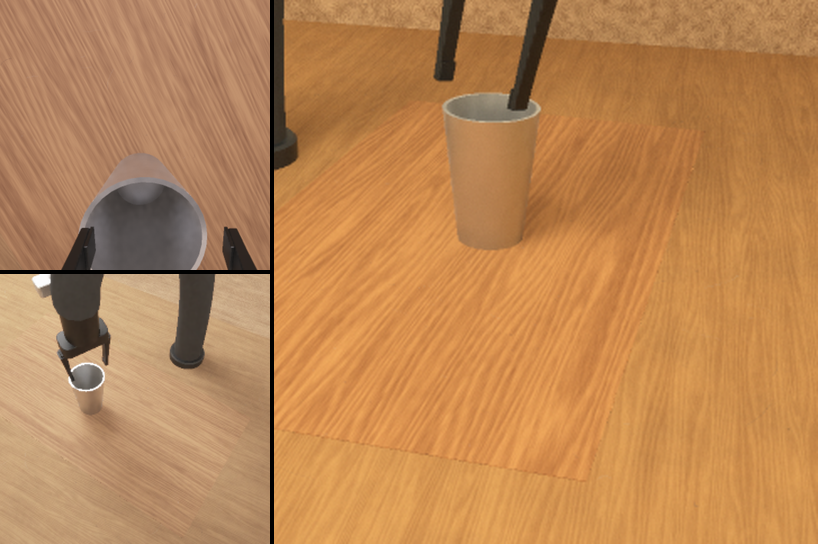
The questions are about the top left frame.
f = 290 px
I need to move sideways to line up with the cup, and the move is 1.1 cm to the left.
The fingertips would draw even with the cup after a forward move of 6.5 cm.
